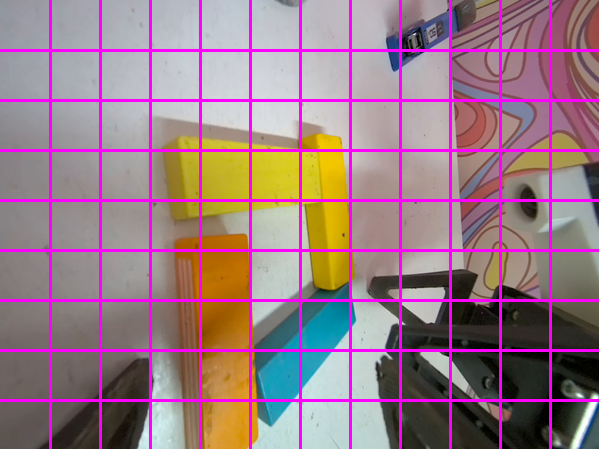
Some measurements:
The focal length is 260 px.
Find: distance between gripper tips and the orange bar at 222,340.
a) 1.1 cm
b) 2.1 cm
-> b
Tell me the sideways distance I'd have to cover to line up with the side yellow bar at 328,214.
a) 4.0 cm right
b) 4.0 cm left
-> a
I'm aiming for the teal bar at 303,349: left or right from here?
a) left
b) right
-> b
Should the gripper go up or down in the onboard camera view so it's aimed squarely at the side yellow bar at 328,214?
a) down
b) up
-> b
